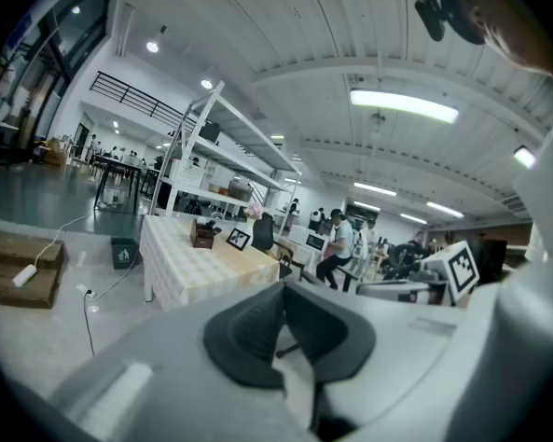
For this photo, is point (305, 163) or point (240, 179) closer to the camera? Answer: It's point (305, 163).
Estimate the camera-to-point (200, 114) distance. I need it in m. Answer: Estimated at 1.28 meters.
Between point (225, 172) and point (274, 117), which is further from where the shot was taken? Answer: Point (225, 172) is farther.
